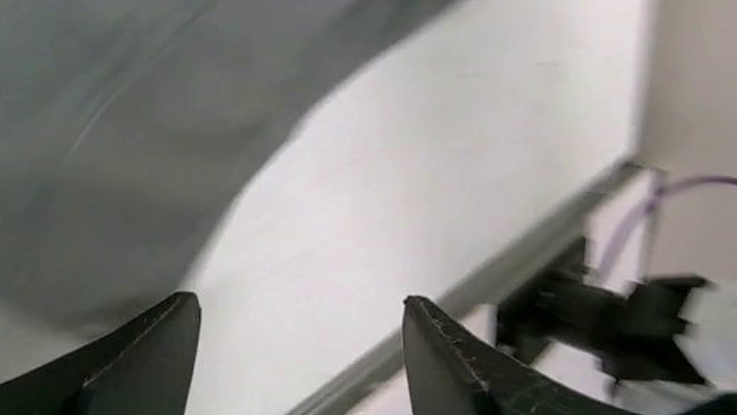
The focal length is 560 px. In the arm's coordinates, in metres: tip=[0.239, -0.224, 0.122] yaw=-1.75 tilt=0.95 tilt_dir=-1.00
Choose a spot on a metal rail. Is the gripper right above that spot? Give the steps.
Metal rail: pixel (352, 387)
Where the gripper would land: (102, 227)
Error right in the picture ≈ 0.158 m
Error up in the picture ≈ -0.143 m
Picture right, in the arm's axes = (cos(yaw), sin(yaw)) = (cos(-1.75), sin(-1.75)) = (-0.178, -0.984)
Picture up, in the arm's axes = (-sin(yaw), cos(yaw)) = (0.984, -0.178)
Move = error right × picture right + error up × picture up = 0.158 × (-0.178, -0.984) + (-0.143) × (0.984, -0.178) = (-0.169, -0.130) m
Goal = tip + move = (0.239, -0.224) + (-0.169, -0.130) = (0.070, -0.354) m
Distance to move = √((-0.169)² + (-0.130)²) = 0.213 m
Lined up (within 0.02 m)? 0.213 ≥ 0.02, so no
